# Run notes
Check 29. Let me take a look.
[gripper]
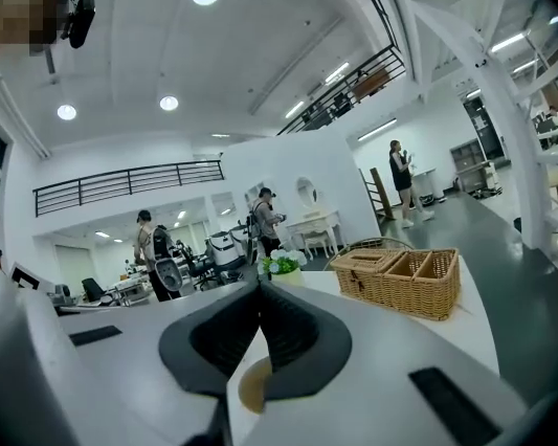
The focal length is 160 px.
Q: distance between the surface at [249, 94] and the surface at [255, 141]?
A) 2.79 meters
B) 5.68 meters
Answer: A
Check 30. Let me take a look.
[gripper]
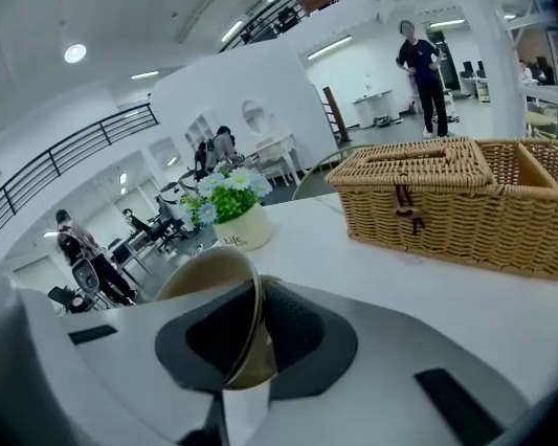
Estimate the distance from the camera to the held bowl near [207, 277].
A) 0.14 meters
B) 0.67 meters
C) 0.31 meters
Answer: A
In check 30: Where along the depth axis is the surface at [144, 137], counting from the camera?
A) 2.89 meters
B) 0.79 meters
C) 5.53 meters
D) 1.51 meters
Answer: A
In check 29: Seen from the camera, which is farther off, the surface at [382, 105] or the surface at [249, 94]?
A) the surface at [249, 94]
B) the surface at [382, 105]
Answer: A
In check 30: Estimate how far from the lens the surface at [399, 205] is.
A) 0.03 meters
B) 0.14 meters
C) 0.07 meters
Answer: B
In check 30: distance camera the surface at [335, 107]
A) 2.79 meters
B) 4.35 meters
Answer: A
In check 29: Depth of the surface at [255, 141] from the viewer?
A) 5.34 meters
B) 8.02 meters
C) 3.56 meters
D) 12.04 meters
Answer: C
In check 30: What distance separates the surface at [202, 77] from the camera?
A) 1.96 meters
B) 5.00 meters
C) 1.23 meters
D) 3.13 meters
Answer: A
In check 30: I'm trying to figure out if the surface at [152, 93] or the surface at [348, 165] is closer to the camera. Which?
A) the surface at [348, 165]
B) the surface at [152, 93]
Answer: A
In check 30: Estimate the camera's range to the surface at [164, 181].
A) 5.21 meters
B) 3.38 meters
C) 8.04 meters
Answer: B
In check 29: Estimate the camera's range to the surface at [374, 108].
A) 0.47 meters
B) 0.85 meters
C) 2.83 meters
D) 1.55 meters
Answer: C
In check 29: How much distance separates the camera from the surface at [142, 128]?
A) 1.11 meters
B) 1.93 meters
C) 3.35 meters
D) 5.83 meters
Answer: C
